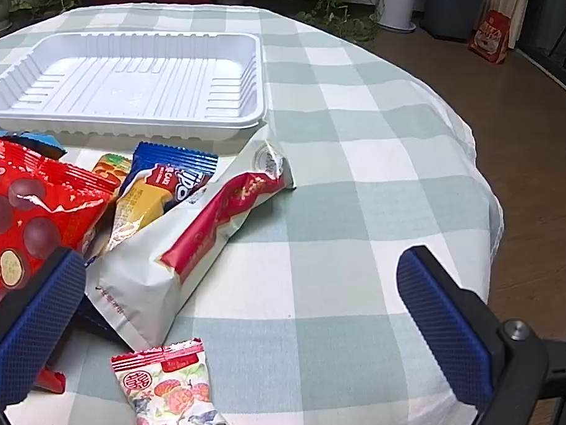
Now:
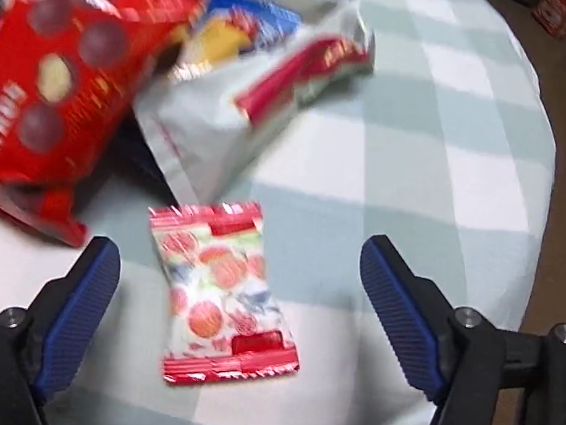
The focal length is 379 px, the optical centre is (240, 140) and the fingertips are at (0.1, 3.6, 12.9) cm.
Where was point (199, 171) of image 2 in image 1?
[143, 322]
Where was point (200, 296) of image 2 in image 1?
[159, 422]
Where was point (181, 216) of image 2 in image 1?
[137, 358]
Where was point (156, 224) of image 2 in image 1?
[117, 366]
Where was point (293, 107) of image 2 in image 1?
[219, 244]
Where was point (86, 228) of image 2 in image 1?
[62, 376]
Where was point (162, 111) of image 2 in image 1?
[101, 279]
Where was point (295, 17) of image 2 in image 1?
[213, 154]
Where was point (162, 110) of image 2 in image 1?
[101, 278]
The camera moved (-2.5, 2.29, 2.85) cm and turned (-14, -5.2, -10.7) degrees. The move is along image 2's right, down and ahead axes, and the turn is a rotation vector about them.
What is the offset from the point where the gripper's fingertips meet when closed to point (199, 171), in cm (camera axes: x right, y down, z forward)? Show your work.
Match in image 1: (143, 322)
Lens distortion: too large to triangulate
Estimated depth ≈ 14.7 cm
Right of the camera = (x - centre x) × depth / focal length = (199 - 240) × 14.7 / 379 = -1.6 cm
Down from the camera = (y - centre y) × depth / focal length = (171 - 140) × 14.7 / 379 = 1.2 cm
Offset = (right, down, depth) - fingertips = (-1.6, 1.2, 14.7) - (0.1, 3.6, 12.9) = (-1.7, -2.4, 1.8) cm
Between the fingers? no
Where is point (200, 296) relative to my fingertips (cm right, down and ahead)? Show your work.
Match in image 1: (159, 422)
Lens distortion: too large to triangulate
Estimated depth ≈ 11.6 cm
Right of the camera ≈ -1.3 cm
Down from the camera ≈ 5.1 cm
Offset = (right, down, depth) - fingertips = (-1.3, 5.1, 11.6) - (0.1, 3.6, 12.9) = (-1.4, 1.5, -1.3) cm
Between the fingers? maybe
